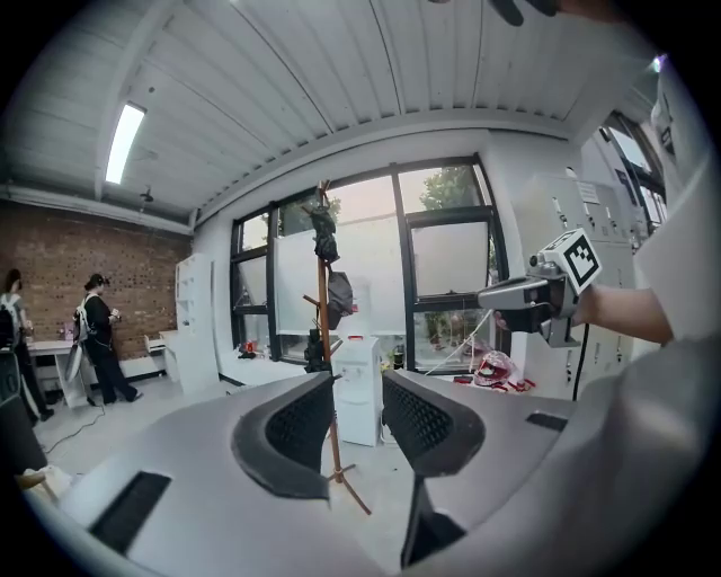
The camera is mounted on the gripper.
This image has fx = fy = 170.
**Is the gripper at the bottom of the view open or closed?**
It is open.

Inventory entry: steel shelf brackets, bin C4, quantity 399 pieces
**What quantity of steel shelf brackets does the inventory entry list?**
The entry lists 399 pieces.

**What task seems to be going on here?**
Someone seems to be handling a hand-held gripper device near a coat stand with dark items hanging on it, but the exact task isn't clear.

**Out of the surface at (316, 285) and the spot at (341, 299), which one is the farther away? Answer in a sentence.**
In terms of distance to the camera, between the surface at (316, 285) and the spot at (341, 299) the larger belongs to the surface at (316, 285).

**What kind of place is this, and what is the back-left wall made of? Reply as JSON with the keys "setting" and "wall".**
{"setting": "indoor room like an office or workshop", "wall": "brick"}

